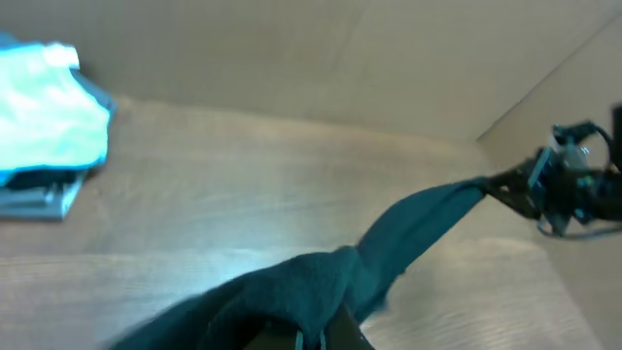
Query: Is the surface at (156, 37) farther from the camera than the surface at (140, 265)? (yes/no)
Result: Yes.
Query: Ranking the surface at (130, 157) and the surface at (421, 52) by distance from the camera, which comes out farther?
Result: Looks like the surface at (421, 52).
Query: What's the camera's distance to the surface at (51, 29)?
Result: Approximately 55.0 centimetres.
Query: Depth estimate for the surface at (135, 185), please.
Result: The depth is 59.1 centimetres.
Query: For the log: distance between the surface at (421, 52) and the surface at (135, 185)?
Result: Around 69.3 centimetres.
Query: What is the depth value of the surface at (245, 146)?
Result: Its depth is about 74.0 centimetres.
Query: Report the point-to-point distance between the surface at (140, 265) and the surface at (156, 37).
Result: Somewhere around 42.0 centimetres.
